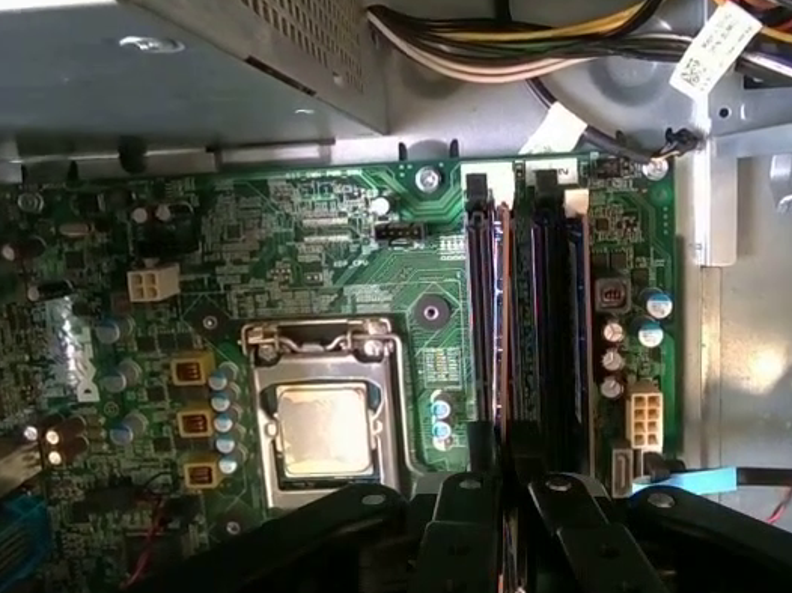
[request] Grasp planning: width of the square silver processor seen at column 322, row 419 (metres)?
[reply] 0.031 metres
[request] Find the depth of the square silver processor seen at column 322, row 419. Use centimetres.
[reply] 19.9 centimetres
